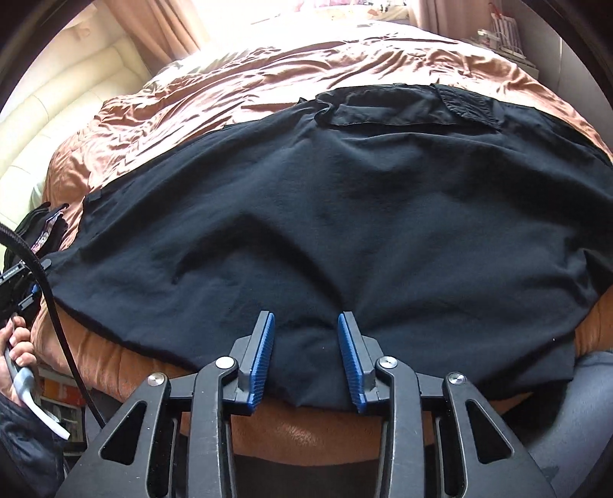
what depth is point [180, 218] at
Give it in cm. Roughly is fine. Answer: Approximately 21cm.
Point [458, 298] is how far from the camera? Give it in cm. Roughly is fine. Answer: 11cm.
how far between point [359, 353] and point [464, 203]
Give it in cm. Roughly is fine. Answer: Roughly 13cm in a straight line.
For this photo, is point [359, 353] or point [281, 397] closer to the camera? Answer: It's point [359, 353].
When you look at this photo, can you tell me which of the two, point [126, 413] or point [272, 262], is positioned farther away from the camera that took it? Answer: Point [272, 262], it's more distant.
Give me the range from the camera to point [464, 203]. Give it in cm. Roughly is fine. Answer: Roughly 14cm from the viewpoint.
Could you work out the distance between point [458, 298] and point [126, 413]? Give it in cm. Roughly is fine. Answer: Best guess: 16cm.
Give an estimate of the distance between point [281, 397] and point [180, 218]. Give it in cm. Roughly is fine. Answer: My estimate is 18cm.
